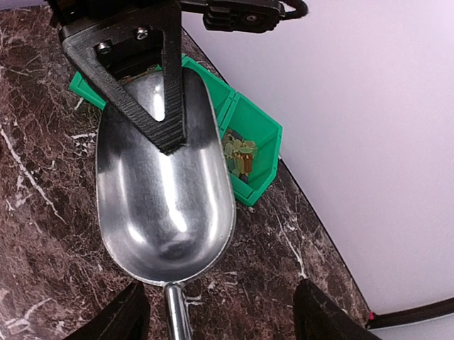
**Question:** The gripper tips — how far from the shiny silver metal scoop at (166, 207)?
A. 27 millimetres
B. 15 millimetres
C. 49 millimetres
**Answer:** C. 49 millimetres

